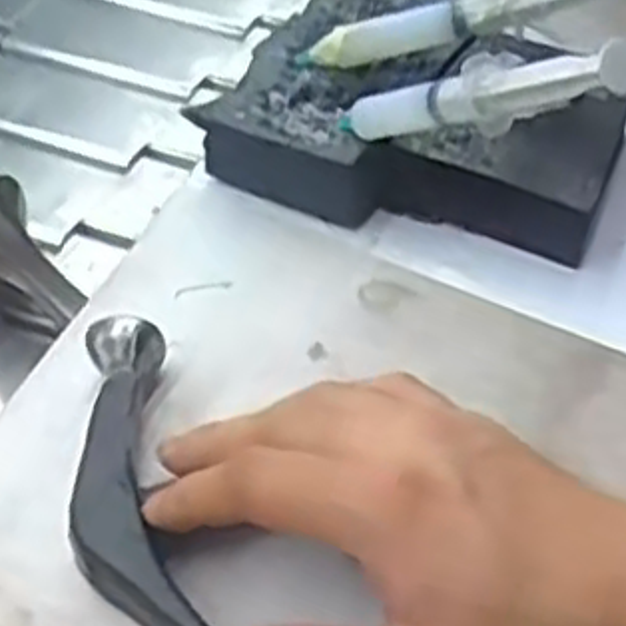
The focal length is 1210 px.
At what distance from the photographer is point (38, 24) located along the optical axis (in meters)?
0.732

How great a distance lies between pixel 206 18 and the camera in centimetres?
72.9

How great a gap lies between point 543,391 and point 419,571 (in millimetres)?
131

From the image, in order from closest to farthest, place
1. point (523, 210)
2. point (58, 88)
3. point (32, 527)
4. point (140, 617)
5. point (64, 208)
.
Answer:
point (140, 617) < point (32, 527) < point (523, 210) < point (64, 208) < point (58, 88)

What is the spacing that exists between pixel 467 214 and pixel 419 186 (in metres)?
0.023

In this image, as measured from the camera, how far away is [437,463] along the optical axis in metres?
0.342

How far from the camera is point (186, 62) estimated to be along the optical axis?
0.691 metres

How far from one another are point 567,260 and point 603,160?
0.041 meters

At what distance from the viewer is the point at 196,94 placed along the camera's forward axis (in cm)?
68.2

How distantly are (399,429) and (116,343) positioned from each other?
12.5 cm

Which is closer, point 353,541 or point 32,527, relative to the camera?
point 353,541

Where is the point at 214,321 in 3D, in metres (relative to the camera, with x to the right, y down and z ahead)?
(-0.038, 0.004, 0.475)

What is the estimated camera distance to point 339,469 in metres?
0.349

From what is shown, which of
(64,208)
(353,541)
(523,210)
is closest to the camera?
(353,541)

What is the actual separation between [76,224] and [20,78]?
13.3 centimetres

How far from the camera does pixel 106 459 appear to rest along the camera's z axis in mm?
405

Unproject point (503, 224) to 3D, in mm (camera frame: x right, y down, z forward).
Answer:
(77, -36, 492)

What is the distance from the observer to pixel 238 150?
1.674ft

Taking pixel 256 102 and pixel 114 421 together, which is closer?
pixel 114 421

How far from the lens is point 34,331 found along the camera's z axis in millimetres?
566

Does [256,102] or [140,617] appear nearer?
[140,617]

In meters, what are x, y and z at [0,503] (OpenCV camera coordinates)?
(-0.108, 0.067, 0.428)

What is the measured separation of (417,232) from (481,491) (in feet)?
0.624
